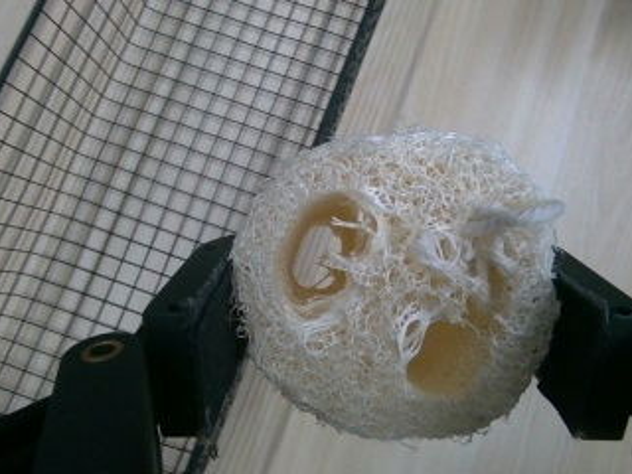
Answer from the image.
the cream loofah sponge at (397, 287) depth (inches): 3
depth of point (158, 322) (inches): 3
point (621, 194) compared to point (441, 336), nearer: point (441, 336)
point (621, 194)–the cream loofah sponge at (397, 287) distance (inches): 10
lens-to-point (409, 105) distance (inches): 11
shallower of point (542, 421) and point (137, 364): point (137, 364)
